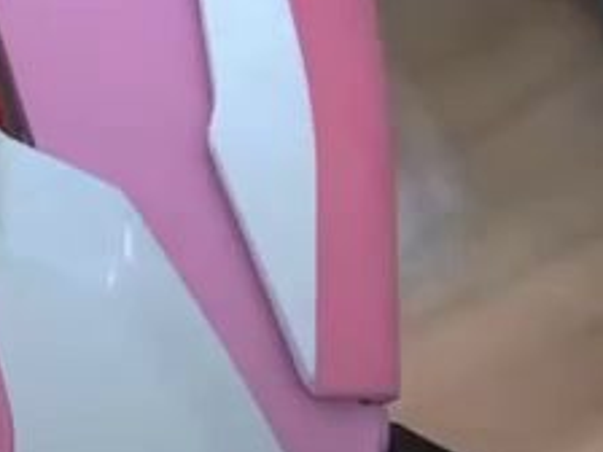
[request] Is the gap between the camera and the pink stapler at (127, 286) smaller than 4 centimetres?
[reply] No
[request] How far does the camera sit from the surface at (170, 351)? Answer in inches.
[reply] 3.1
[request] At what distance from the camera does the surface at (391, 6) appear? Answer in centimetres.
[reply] 23.9
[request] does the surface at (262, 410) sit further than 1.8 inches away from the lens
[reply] Yes
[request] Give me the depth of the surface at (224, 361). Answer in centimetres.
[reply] 8.2
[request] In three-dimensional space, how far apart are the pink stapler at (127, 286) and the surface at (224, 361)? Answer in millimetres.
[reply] 12
